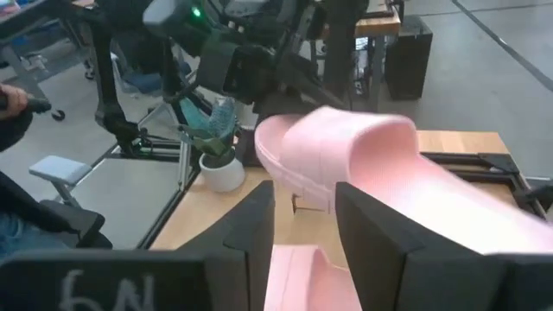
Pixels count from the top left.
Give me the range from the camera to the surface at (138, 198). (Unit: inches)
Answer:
Roughly 80.8 in from the viewpoint.
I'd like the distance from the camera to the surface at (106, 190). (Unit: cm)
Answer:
It's about 218.5 cm away.
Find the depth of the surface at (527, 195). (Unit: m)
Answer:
0.525 m from the camera.
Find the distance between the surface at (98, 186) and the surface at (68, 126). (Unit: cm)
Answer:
Just about 145.0 cm.
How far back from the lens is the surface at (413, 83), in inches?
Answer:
It's roughly 100.9 in from the lens.
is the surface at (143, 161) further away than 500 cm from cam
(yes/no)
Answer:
no
